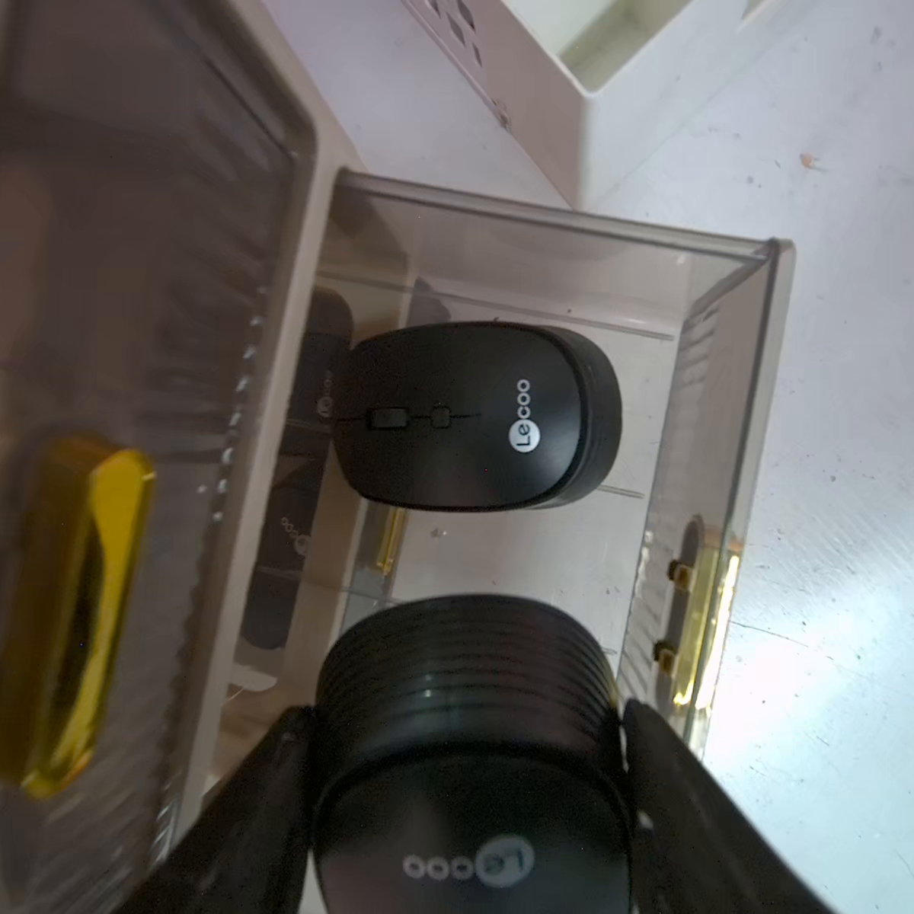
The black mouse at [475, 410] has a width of 0.056 m.
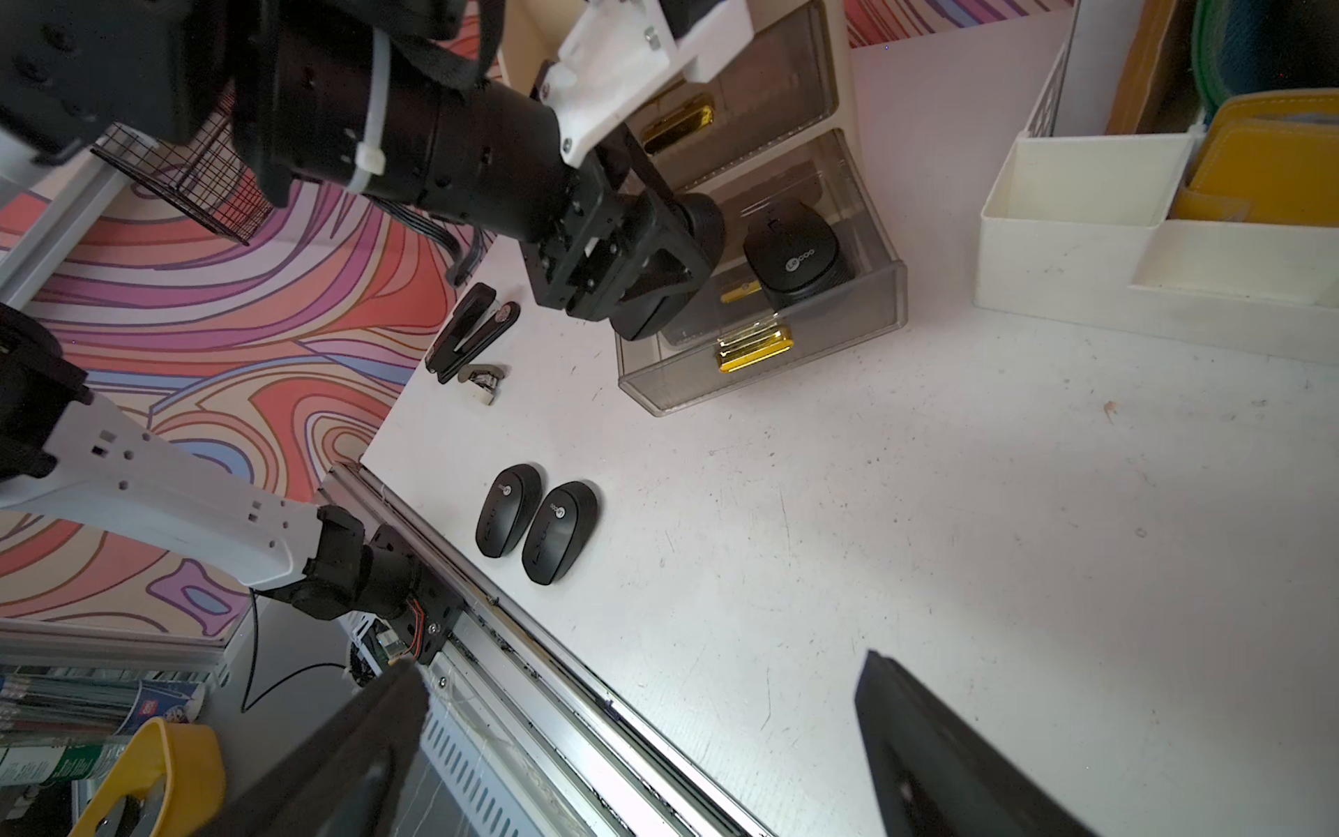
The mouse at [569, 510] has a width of 0.055 m.
